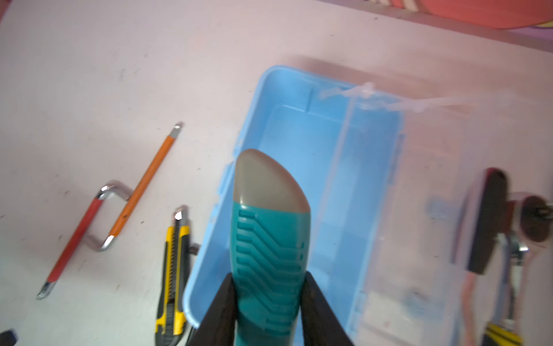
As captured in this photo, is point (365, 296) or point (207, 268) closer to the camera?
point (207, 268)

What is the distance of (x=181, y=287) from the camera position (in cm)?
25.0

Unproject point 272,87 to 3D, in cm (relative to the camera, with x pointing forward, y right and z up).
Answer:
(23.3, 0.8, 9.5)

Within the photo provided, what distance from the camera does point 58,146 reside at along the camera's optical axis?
1.057 ft

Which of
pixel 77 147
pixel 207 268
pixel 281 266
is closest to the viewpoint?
pixel 281 266

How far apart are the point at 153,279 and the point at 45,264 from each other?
179mm

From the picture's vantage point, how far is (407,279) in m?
0.234

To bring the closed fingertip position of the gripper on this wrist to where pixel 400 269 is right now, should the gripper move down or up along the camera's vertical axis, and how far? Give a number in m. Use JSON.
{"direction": "down", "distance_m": 0.061}

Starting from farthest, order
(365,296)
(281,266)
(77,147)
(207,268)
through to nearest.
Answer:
1. (77,147)
2. (365,296)
3. (207,268)
4. (281,266)

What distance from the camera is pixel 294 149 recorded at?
0.272m

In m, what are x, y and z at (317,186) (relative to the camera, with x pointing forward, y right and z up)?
(0.261, 0.071, -0.018)

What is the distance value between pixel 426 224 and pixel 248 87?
0.974ft

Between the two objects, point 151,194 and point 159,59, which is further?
point 159,59

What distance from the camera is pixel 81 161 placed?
1.025 feet

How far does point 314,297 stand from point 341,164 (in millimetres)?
212

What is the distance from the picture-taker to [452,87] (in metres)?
0.263

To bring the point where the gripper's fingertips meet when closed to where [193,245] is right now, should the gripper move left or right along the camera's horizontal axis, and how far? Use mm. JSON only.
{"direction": "left", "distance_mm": 100}

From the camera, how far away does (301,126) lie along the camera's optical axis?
0.275 metres

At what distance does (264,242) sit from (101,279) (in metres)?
0.331

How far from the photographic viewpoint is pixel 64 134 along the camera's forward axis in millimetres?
324

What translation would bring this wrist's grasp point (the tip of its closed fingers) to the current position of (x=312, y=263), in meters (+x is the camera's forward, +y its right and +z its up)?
(0.153, 0.061, -0.059)

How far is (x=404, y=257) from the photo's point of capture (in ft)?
0.781

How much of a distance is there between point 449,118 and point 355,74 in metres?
0.134

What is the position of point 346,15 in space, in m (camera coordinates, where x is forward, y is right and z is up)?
(0.297, 0.125, 0.226)

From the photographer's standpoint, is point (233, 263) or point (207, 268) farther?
point (207, 268)

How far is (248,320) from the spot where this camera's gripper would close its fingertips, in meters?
0.016

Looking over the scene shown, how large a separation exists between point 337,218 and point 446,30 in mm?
297
